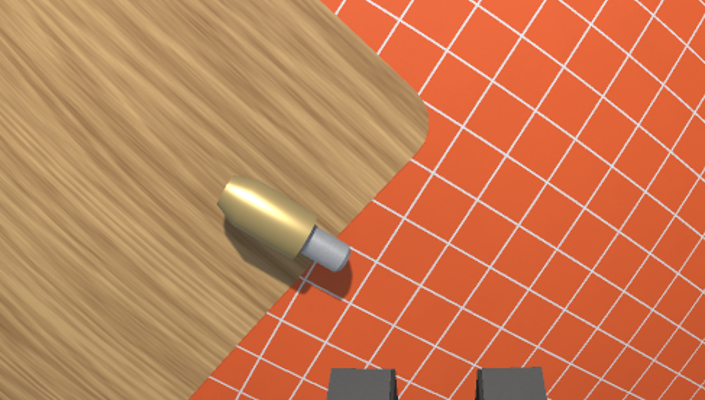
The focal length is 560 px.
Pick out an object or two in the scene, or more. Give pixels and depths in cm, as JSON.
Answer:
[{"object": "plug", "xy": [280, 222], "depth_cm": 15.5}]

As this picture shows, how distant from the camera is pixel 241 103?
0.527 feet

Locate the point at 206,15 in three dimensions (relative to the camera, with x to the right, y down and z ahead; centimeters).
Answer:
(-4.3, -5.3, 15.4)

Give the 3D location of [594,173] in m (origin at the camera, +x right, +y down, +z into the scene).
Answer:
(0.077, -0.009, 0.168)

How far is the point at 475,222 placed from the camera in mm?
171

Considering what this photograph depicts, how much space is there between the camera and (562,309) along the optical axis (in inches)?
7.09

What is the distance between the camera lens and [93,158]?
164 mm

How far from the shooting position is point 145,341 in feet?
0.591

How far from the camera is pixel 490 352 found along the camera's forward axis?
0.184m

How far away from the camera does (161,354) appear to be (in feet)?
0.595

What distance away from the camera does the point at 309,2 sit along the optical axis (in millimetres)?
154
